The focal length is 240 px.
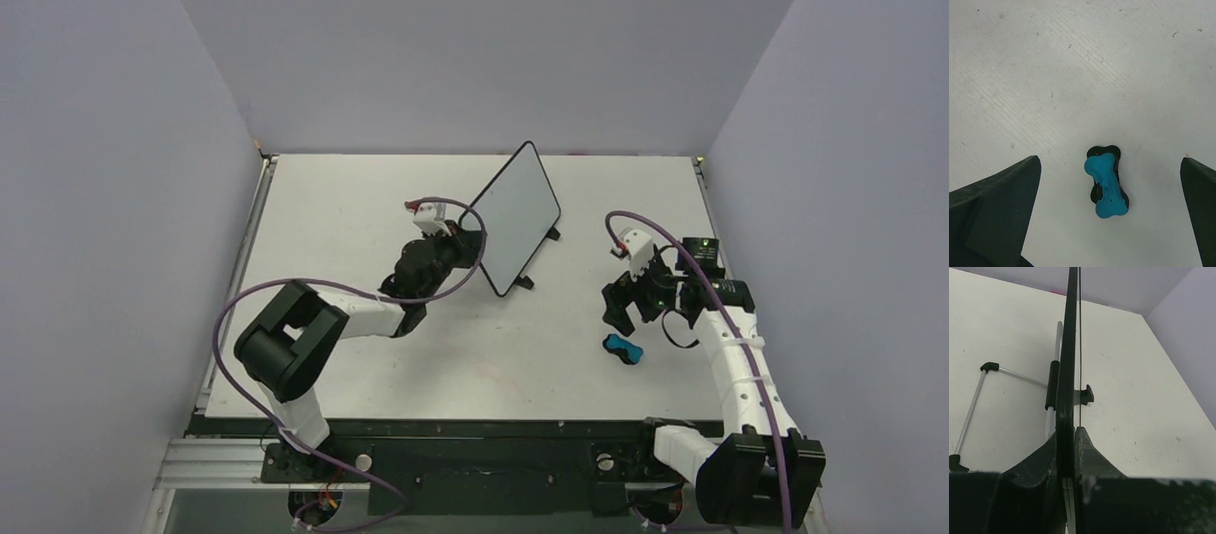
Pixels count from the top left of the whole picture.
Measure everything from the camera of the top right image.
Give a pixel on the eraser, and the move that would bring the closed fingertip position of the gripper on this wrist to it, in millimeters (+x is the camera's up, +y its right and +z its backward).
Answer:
(1106, 186), offset (-39, 9, -109)

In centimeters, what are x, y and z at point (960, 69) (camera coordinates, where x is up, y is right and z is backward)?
(7.2, -13.6, -29.0)

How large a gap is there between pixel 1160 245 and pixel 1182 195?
67 millimetres

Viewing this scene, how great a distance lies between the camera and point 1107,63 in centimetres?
26.9

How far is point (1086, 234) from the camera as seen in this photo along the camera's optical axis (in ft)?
0.958

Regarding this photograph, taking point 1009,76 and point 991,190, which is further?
point 1009,76

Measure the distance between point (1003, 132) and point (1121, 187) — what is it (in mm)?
151

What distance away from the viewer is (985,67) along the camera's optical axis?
286 millimetres

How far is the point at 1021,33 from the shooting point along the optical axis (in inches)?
10.91

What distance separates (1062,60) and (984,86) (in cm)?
9.3

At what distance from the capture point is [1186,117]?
264mm

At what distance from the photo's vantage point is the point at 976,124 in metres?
0.294

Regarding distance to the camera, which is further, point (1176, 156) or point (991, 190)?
point (1176, 156)

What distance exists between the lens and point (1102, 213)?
0.866 ft

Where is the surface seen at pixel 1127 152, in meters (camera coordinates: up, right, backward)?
(-0.022, 0.052, -0.276)

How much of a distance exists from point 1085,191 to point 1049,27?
19.0cm

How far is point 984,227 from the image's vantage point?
8.9cm
